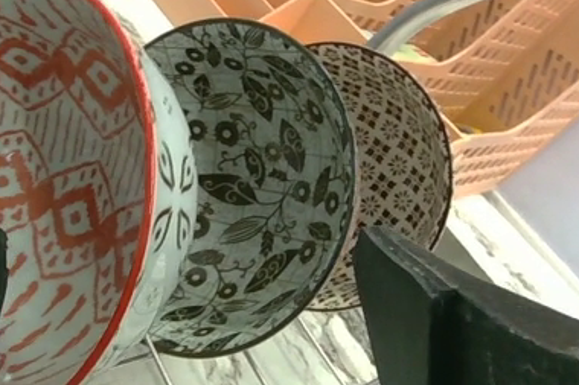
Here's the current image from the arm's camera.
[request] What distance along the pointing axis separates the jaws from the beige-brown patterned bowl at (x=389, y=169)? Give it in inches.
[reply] Something like 2.9 in.
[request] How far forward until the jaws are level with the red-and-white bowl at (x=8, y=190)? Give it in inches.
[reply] Approx. 1.6 in.
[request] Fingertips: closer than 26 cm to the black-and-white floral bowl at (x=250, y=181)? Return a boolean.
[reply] True
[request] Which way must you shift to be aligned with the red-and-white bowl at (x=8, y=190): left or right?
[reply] Left, judging by the image.
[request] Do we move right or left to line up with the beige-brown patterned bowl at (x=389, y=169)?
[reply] Right, no doubt.
